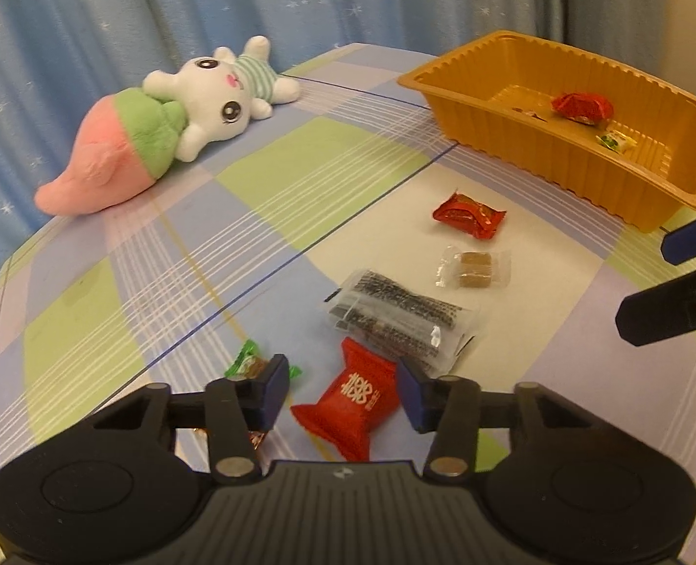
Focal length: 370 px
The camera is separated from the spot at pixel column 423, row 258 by 9.8 in.
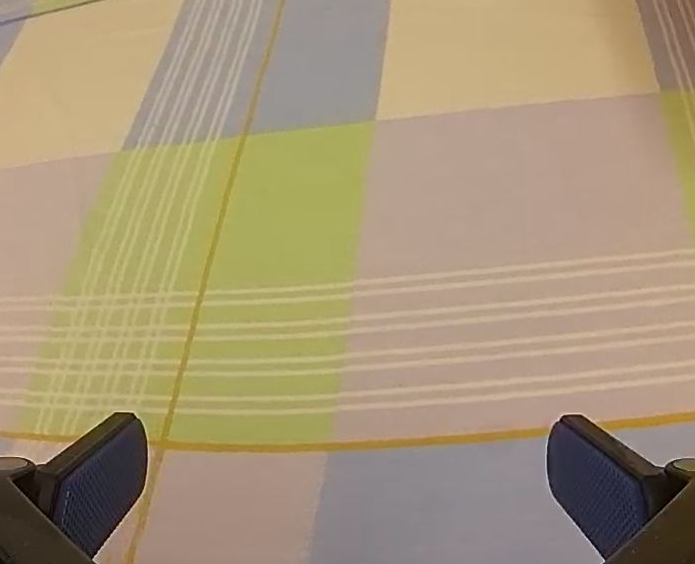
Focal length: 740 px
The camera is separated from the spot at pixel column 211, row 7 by 18.9 in.
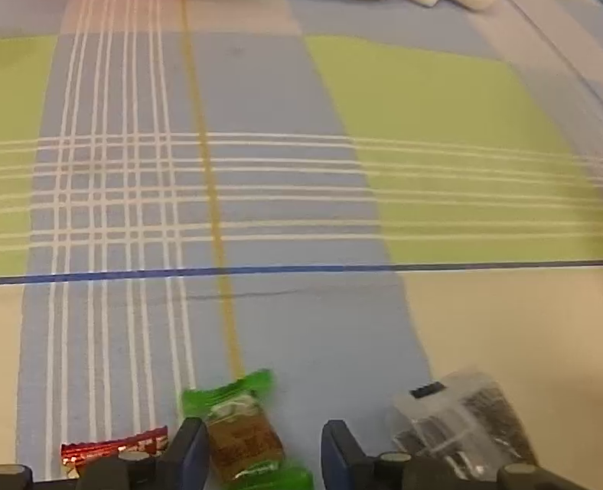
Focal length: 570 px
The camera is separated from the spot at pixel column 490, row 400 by 7.3 in.
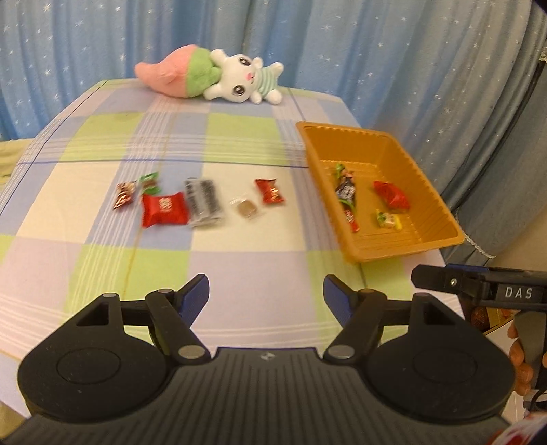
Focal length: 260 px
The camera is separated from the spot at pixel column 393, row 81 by 31.2 in.
